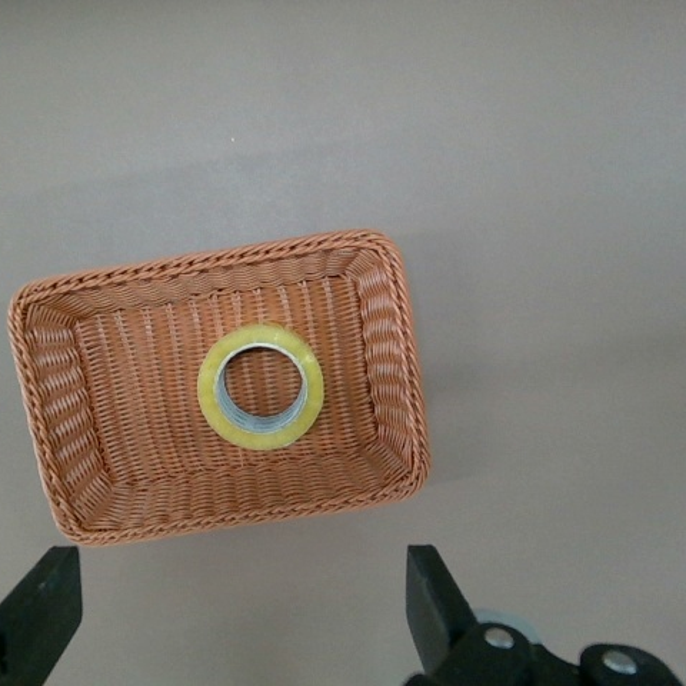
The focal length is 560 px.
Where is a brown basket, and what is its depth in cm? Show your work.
Location: (112, 342)
Edges: (28, 419), (417, 359)
Apparent size = sqrt((417 - 28)**2 + (419 - 359)**2) = 394 px
Actual size ~ 34.3 cm
Distance = focal length * actual size / apparent size = 560 * 34.3 / 394 = 48.8 cm
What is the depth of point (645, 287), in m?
0.536
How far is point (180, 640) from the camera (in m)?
0.579
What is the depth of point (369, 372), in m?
0.538
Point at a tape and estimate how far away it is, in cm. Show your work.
Location: (255, 432)
Edges: (197, 386), (323, 386)
Apparent size = 323 - 197 = 126 px
Actual size ~ 11.1 cm
Distance = focal length * actual size / apparent size = 560 * 11.1 / 126 = 49.3 cm
